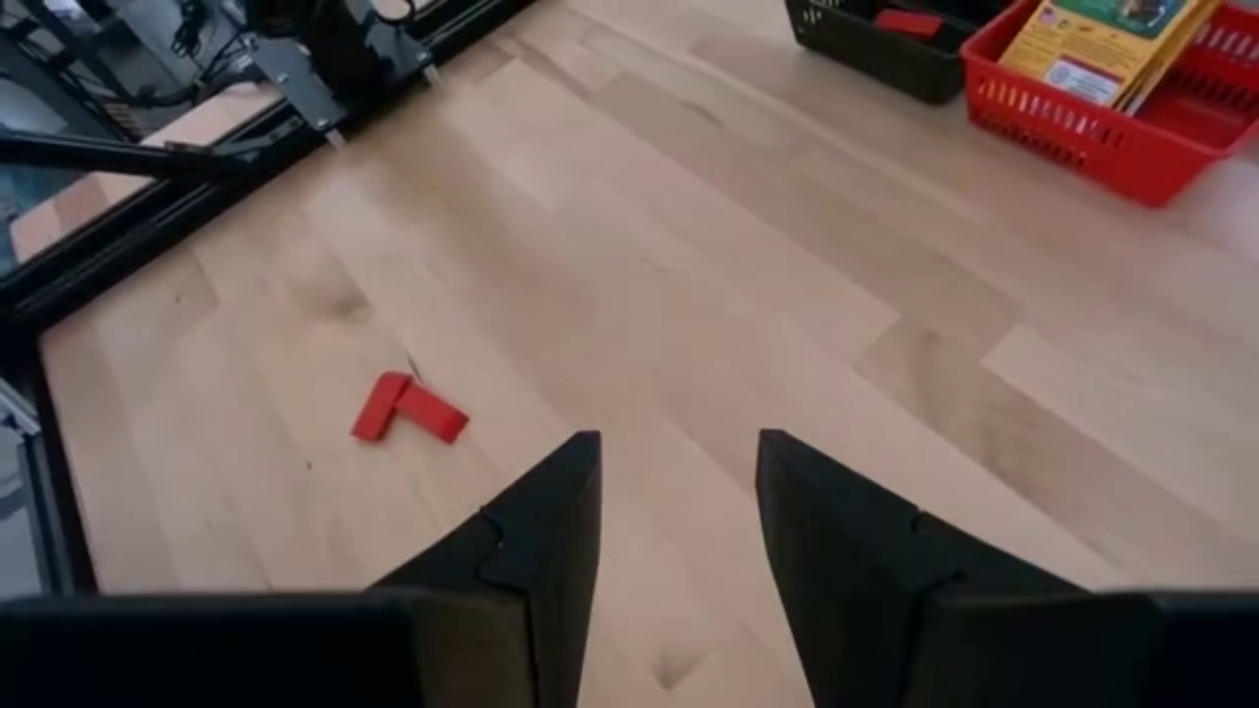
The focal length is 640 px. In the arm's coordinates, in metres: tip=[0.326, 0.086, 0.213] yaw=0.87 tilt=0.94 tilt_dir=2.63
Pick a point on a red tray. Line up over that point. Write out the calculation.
Red tray: pixel (1143, 154)
Spot straight below the gripper: (769, 639)
Gap right in the picture ≈ 0.233 m
Gap up in the picture ≈ 0.236 m
Picture right, in the arm's axes = (cos(yaw), sin(yaw)) = (cos(0.87), sin(0.87)) = (0.645, 0.764)
Picture up, in the arm's axes = (-sin(yaw), cos(yaw)) = (-0.764, 0.645)
Move = gap right · picture right + gap up · picture up = 0.233 · (0.645, 0.764) + 0.236 · (-0.764, 0.645) = (-0.030, 0.330) m
New position = tip + move = (0.326, 0.086) + (-0.030, 0.330) = (0.296, 0.416) m
Distance to move = √((-0.030)² + 0.330²) = 0.331 m
Already lined up (within 0.02 m)? 0.331 ≥ 0.02, so no
